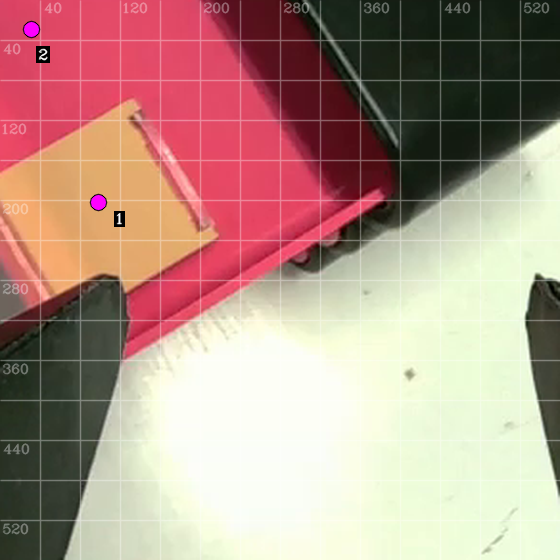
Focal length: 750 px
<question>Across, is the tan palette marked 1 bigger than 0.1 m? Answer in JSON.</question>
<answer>{"answer": false}</answer>
